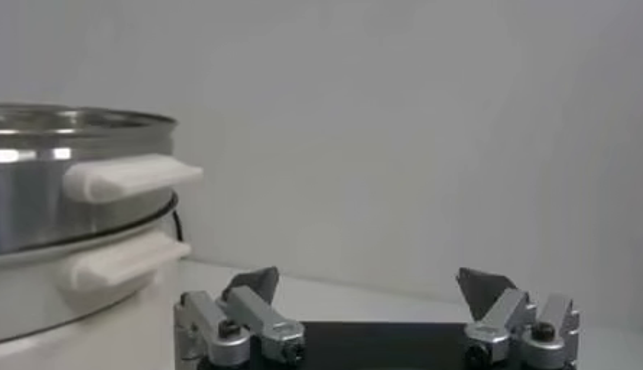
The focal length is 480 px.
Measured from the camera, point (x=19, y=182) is 0.283 m away.
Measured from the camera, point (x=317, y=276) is 0.664 m away.
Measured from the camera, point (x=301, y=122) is 0.635 m away.
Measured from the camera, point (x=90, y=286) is 0.306 m away.
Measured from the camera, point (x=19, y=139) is 0.280 m away.
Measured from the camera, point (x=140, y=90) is 0.699 m away.
